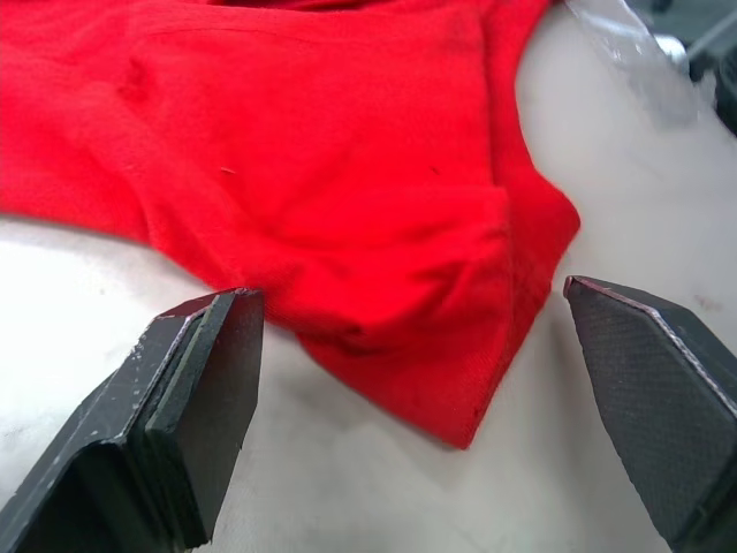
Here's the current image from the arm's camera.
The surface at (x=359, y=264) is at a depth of 0.10 m.
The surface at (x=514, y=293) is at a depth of 0.10 m.
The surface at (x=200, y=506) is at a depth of 0.06 m.
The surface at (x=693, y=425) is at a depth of 0.06 m.
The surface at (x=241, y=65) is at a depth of 0.13 m.
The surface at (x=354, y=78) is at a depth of 0.13 m.
